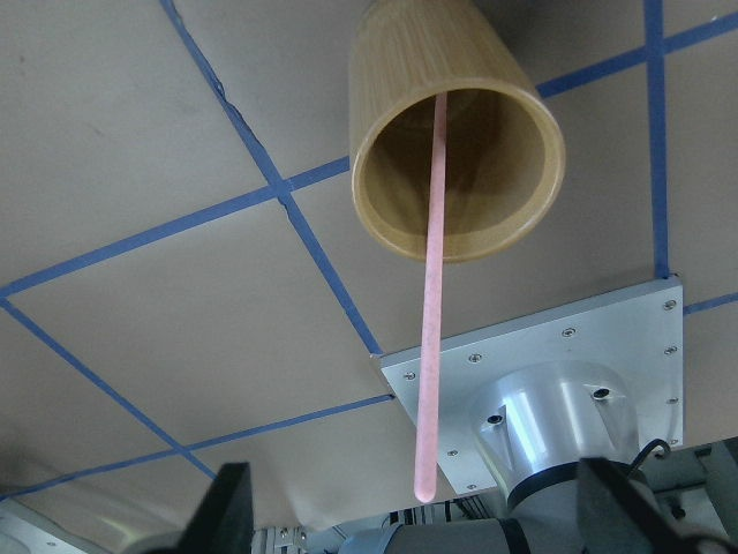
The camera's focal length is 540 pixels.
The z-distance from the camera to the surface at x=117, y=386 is 48.7cm.
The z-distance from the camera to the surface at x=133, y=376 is 47.9cm.
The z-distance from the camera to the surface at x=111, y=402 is 50.5cm.
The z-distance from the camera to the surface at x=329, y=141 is 33.3cm.
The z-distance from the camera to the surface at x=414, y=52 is 21.1cm.
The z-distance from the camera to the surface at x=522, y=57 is 30.2cm.
